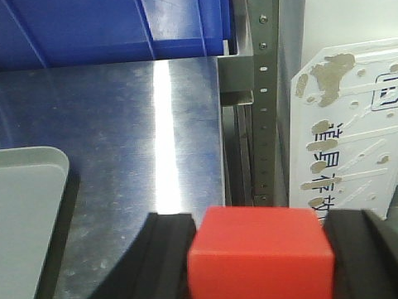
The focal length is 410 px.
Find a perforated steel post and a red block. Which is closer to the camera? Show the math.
Perforated steel post: at (263, 67), depth ≈ 70.5 cm
Red block: at (260, 275), depth ≈ 9.0 cm
Depths: 9.0 < 70.5
Closer to the camera: red block
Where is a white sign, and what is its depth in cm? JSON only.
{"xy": [367, 126], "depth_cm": 92.0}
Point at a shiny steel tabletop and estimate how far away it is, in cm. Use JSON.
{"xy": [160, 117], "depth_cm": 43.7}
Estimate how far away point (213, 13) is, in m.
0.48
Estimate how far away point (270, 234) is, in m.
0.10
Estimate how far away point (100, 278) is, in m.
0.31
